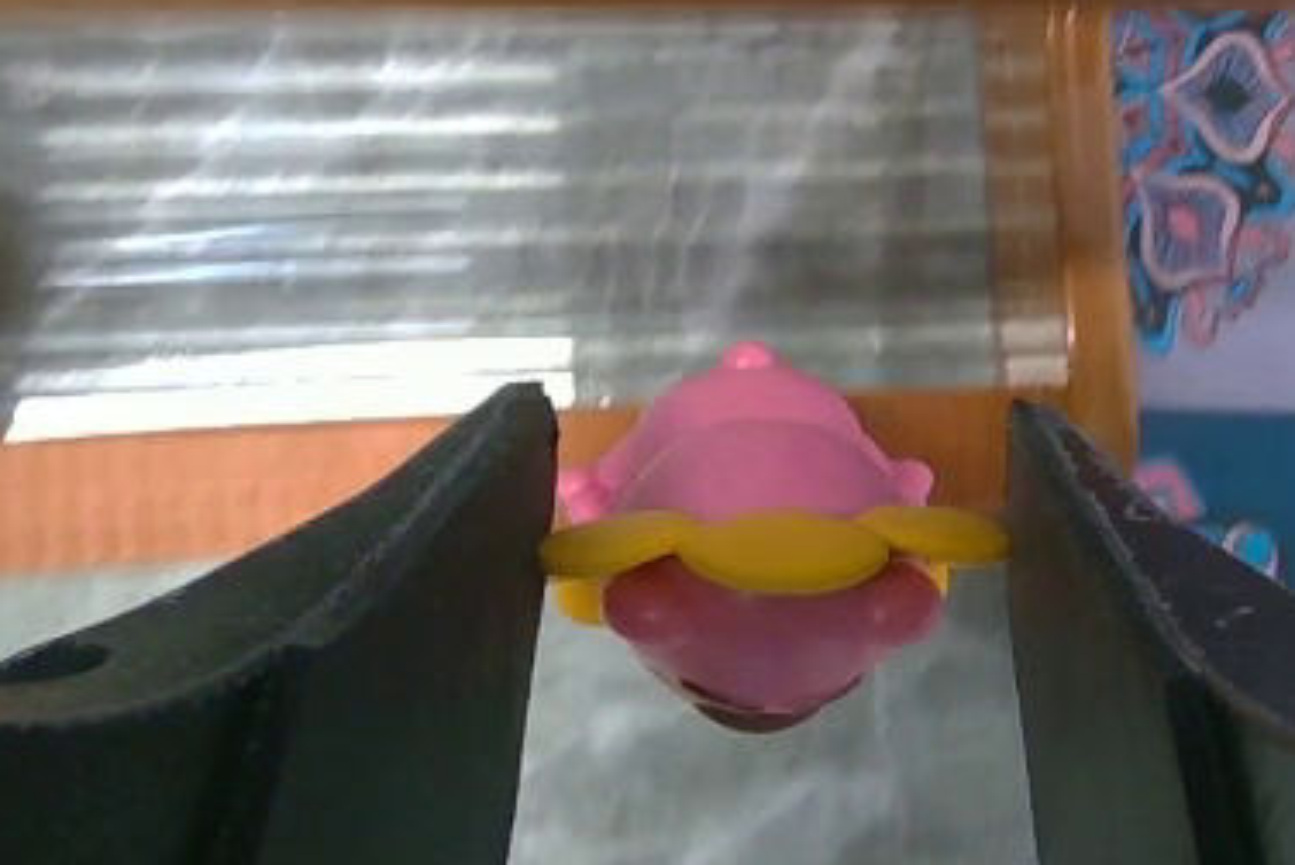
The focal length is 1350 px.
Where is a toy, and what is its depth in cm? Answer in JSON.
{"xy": [752, 542], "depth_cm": 13.9}
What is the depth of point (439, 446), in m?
0.124
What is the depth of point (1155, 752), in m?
0.082
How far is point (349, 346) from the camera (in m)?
0.226
